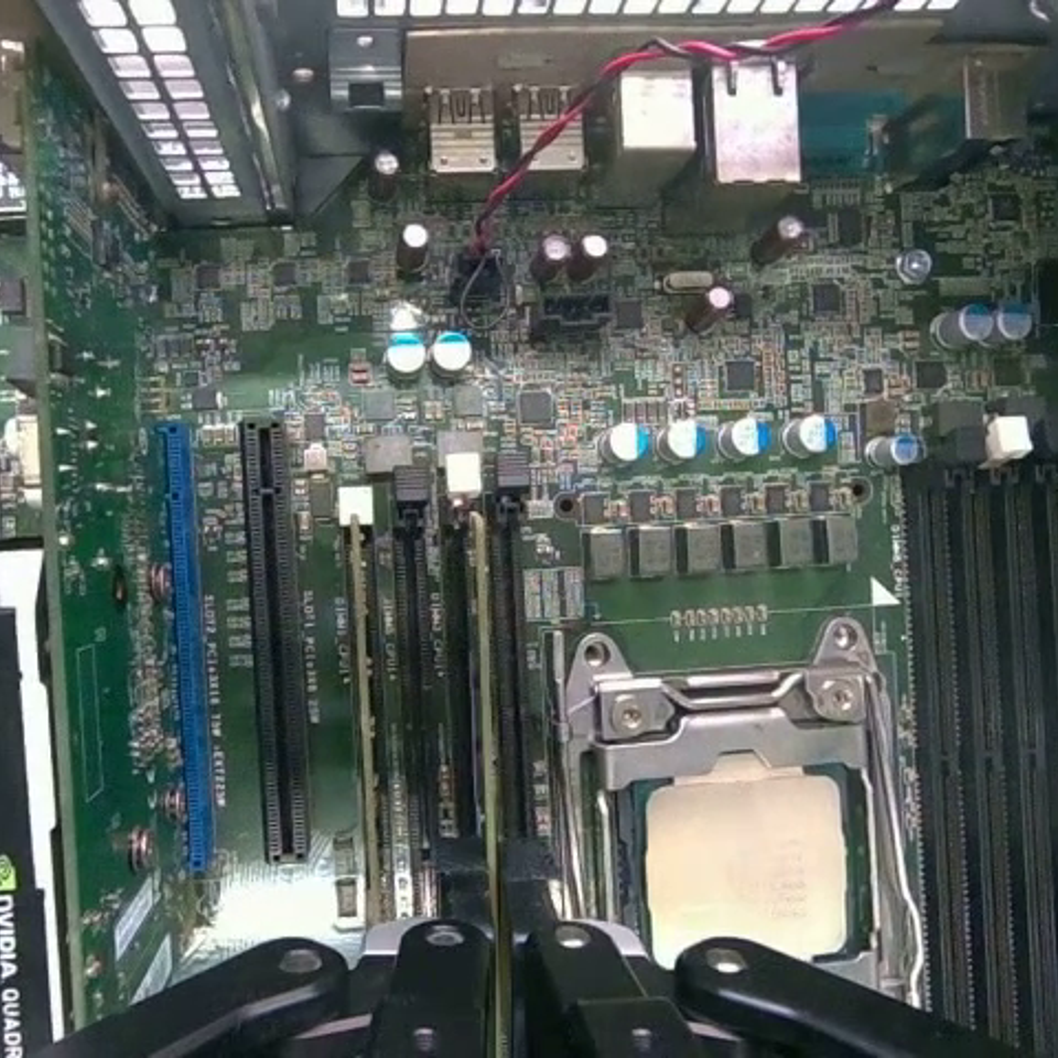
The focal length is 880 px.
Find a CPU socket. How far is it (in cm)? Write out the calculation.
Position in the image: (746, 849)
Edges: (558, 827), (899, 806)
Span in pixels = √((899 − 558)² + (827 − 806)²) = 342 px
True span ≈ 7.5 cm
Depth = focal length × true span / span in pixels = 880 × 7.5 / 342 = 19.3 cm
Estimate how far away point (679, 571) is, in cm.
18.8
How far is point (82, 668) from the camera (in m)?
0.119
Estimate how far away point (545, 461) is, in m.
0.188
